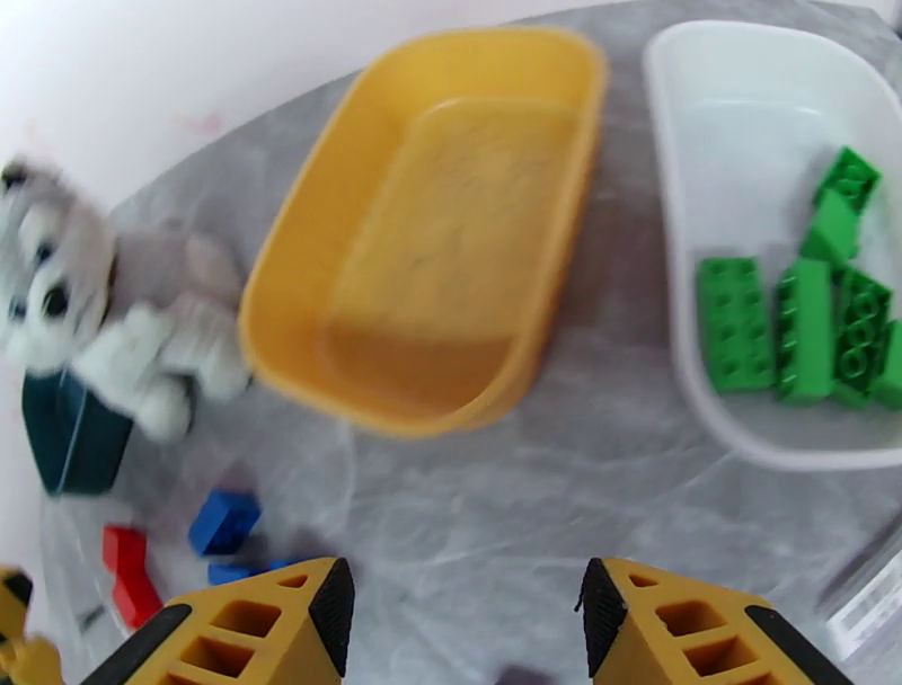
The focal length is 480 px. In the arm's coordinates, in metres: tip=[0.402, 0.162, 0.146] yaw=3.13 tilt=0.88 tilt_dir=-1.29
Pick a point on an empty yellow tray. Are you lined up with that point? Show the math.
Empty yellow tray: pixel (441, 227)
Going straight down, the gripper lands at: (565, 540)
Gap right in the image ≈ -0.061 m
Gap up in the image ≈ 0.181 m
Image right, in the arm's axes = (cos(yaw), sin(yaw)) = (cos(3.13), sin(3.13)) = (-1.000, 0.012)
Image up, in the arm's axes = (-sin(yaw), cos(yaw)) = (-0.012, -1.000)
Move = gap right * image right + gap up * image up = -0.061 * (-1.000, 0.012) + 0.181 * (-0.012, -1.000) = (0.059, -0.182) m
New position = tip + move = (0.402, 0.162) + (0.059, -0.182) = (0.461, -0.020) m
Distance to move = sqrt(0.059^2 + (-0.182)^2) = 0.191 m
Lined up (within 0.02 m)? 0.191 >= 0.02, so no
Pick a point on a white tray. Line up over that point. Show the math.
White tray: pixel (732, 124)
Going straight down, the gripper lands at: (565, 540)
Gap right in the image ≈ 0.134 m
Gap up in the image ≈ 0.227 m
Image right, in the arm's axes = (cos(yaw), sin(yaw)) = (cos(3.13), sin(3.13)) = (-1.000, 0.012)
Image up, in the arm's axes = (-sin(yaw), cos(yaw)) = (-0.012, -1.000)
Move = gap right * image right + gap up * image up = 0.134 * (-1.000, 0.012) + 0.227 * (-0.012, -1.000) = (-0.137, -0.225) m
New position = tip + move = (0.402, 0.162) + (-0.137, -0.225) = (0.265, -0.063) m
Distance to move = sqrt((-0.137)^2 + (-0.225)^2) = 0.263 m
Lined up before moving (within 0.02 m)? 0.263 >= 0.02, so no
